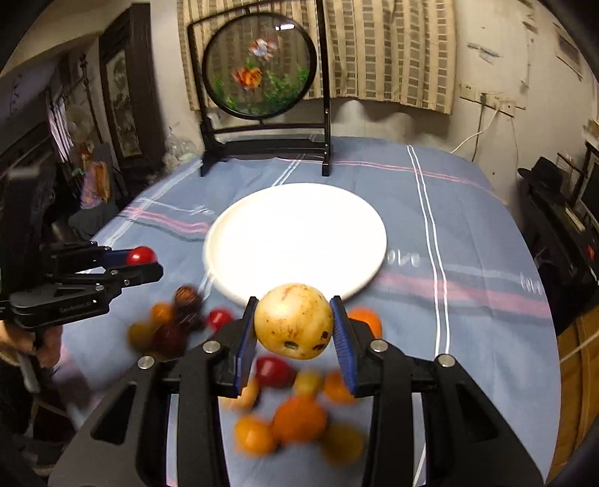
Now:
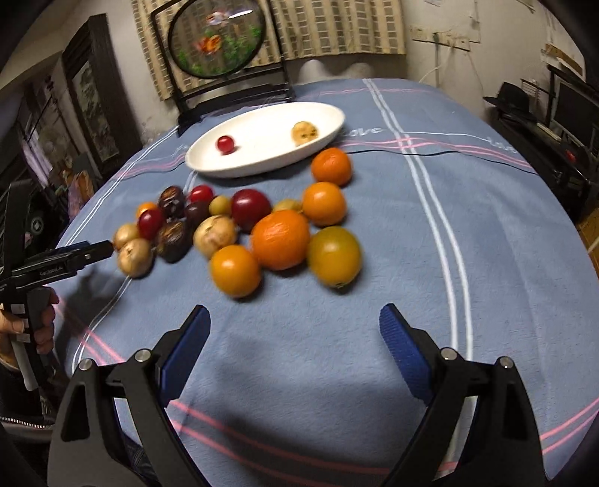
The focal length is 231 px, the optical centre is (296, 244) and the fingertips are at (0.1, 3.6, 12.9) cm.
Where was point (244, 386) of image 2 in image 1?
out of view
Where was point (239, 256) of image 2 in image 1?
[260, 431]
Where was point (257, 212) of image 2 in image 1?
[279, 379]
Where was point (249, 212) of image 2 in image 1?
[271, 380]
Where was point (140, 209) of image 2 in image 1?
[156, 315]
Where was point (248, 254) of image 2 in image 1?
[267, 429]
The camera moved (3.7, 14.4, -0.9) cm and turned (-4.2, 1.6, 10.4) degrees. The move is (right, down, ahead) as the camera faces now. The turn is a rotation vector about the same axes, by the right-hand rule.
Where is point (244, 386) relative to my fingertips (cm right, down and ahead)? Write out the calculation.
In image 1: out of view, so can't triangulate
Depth by eye ≈ 11.6 cm
Right of the camera ≈ -3.1 cm
Down from the camera ≈ 8.4 cm
Offset = (right, down, depth) − fingertips = (-3.1, 8.4, 11.6) − (0.1, 3.6, 12.9) = (-3.2, 4.8, -1.3) cm
Would closing now pinch that exact spot? no
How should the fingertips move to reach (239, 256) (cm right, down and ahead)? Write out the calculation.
In image 1: (260, 431)
Lens distortion: too large to triangulate
Depth by eye ≈ 15.4 cm
Right of the camera = (x − centre x) × depth ÷ focal length = (239 − 296) × 15.4 ÷ 231 = -3.8 cm
Down from the camera = (y − centre y) × depth ÷ focal length = (256 − 244) × 15.4 ÷ 231 = 0.8 cm
Offset = (right, down, depth) − fingertips = (-3.8, 0.8, 15.4) − (0.1, 3.6, 12.9) = (-3.9, -2.8, 2.5) cm
Would closing now pinch that exact spot? no
